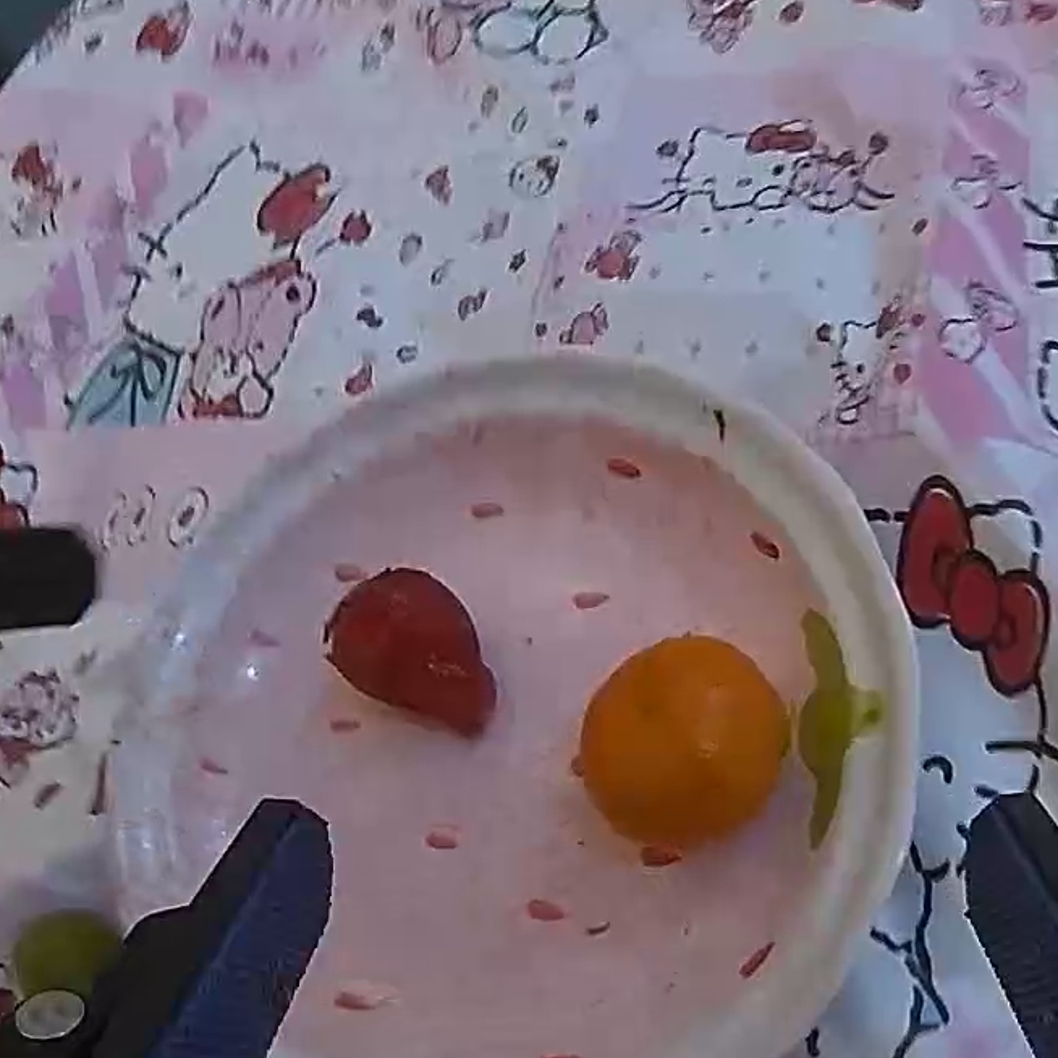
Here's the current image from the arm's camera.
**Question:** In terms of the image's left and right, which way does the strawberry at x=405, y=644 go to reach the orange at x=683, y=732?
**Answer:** right

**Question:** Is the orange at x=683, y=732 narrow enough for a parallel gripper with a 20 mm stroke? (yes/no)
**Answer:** no

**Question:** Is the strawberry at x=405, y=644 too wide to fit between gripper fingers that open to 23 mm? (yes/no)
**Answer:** yes

